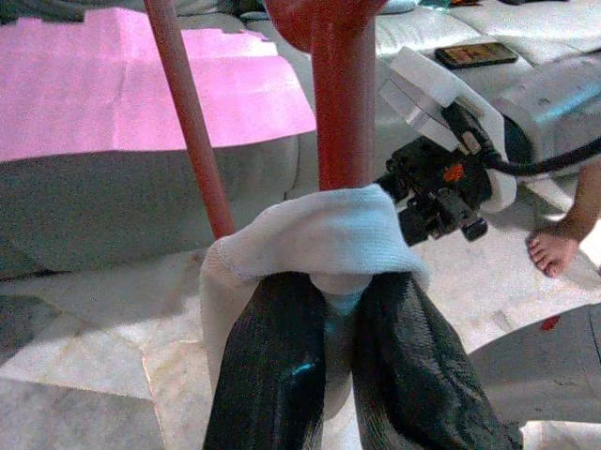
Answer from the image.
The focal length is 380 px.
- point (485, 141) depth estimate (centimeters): 19.5
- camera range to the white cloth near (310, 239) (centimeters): 6.9
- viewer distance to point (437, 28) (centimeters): 91.8
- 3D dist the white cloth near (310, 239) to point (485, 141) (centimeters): 16.3
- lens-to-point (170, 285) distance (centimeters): 88.2
